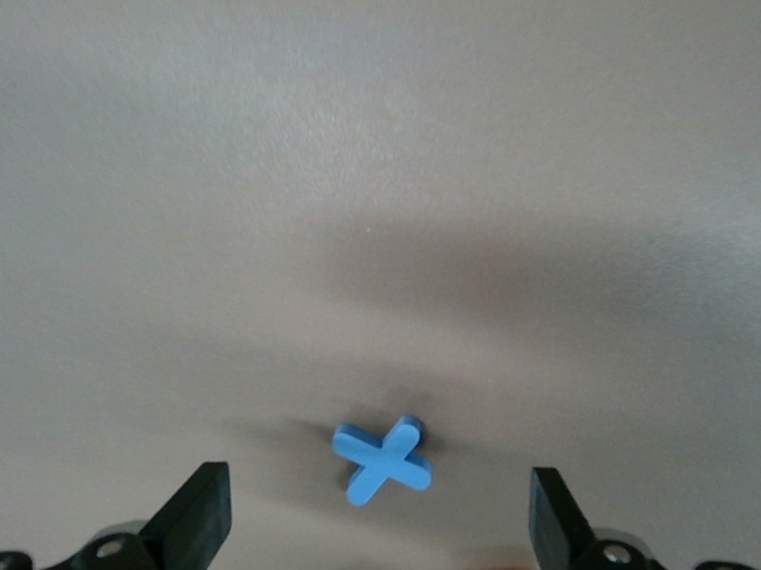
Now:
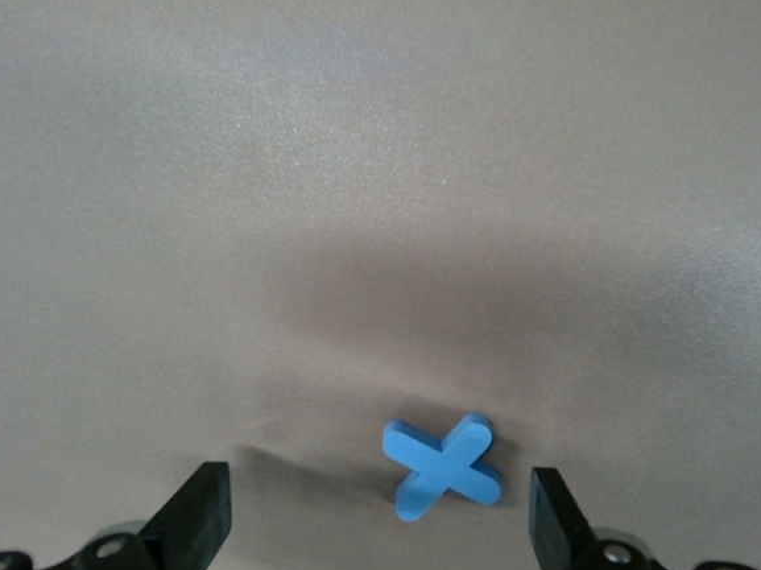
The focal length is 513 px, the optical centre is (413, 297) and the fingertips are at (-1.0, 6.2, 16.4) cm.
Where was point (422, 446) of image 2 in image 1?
[365, 445]
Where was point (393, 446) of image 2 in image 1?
[341, 446]
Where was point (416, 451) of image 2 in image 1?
[360, 449]
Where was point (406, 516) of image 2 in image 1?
[356, 501]
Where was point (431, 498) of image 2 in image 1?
[375, 486]
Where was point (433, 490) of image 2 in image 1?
[376, 480]
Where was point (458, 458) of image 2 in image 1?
[394, 453]
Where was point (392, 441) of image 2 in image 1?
[340, 442]
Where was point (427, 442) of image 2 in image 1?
[369, 441]
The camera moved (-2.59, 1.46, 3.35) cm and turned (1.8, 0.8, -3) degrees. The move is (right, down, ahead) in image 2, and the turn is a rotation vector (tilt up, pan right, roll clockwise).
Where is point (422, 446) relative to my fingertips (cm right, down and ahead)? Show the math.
Match in image 1: (365, 445)
Lens distortion: small
With the camera's turn undone = (365, 445) rotated by (-1.8, -0.8, 3) degrees = (349, 460)
Shift in x = 349 - 422 = -73 px
Pixels from centre = 349 - 413 = -64 px
Depth = (focal length * move right - pixels from centre * move ahead) / shift = (513 * (-2.59) - (-64) * 3.35) / (-73) = (-1328.67 - (-214.4)) / (-73) = -1114.27 / (-73) = 15.3 cm
Right of the camera = (x - centre x) * depth / focal length = (422 - 413) * 15.3 / 513 = 0.3 cm
Down from the camera = (y - centre y) * depth / focal length = (446 - 297) * 15.3 / 513 = 4.4 cm
From the fingertips = (right, down, depth) - fingertips = (0.3, 4.4, 15.3) - (-1.0, 6.2, 16.4) = (1.3, -1.8, -1.1) cm
Between the fingers? no
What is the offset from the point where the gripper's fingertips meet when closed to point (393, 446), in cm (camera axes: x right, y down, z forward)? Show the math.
Match in image 1: (341, 446)
Lens distortion: small
With the camera's turn undone = (341, 446) rotated by (-1.8, -0.8, 3) degrees = (325, 460)
Shift in x = 325 - 393 = -68 px
Pixels from centre = 325 - 413 = -88 px
Depth = (focal length * move right - pixels from centre * move ahead) / shift = (513 * (-2.59) - (-88) * 3.35) / (-68) = (-1328.67 - (-294.8)) / (-68) = -1033.87 / (-68) = 15.2 cm
Right of the camera = (x - centre x) * depth / focal length = (393 - 413) * 15.2 / 513 = -0.6 cm
Down from the camera = (y - centre y) * depth / focal length = (446 - 297) * 15.2 / 513 = 4.4 cm
From the fingertips = (right, down, depth) - fingertips = (-0.6, 4.4, 15.2) - (-1.0, 6.2, 16.4) = (0.4, -1.8, -1.2) cm
Between the fingers? no
